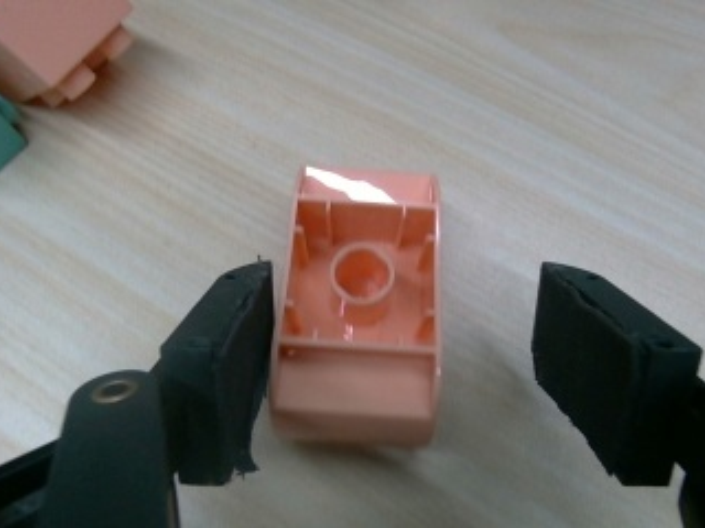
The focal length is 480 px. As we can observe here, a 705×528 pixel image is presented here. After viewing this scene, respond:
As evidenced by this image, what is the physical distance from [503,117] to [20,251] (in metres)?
0.14

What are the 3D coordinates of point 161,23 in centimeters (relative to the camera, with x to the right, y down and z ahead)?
(-6.1, -7.8, 15.5)

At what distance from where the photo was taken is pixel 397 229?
97 mm

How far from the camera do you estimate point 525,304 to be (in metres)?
0.12

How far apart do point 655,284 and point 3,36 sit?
168 mm

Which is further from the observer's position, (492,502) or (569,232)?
(569,232)

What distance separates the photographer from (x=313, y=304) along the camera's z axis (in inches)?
3.73

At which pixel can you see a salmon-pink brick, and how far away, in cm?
(360, 273), 9.6 cm

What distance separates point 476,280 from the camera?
121mm

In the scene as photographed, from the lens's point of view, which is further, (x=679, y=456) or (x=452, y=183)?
(x=452, y=183)

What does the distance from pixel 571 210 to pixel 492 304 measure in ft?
0.12

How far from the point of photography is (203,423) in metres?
0.07

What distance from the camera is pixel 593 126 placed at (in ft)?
0.46

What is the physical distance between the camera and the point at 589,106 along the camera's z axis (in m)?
0.14

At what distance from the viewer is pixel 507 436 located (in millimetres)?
106

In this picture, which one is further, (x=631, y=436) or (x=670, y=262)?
(x=670, y=262)

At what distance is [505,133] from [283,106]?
6.6 centimetres

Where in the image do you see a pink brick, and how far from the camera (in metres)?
[47, 38], 0.116 metres

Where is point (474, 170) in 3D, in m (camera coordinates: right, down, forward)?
(0.035, -0.026, 0.134)
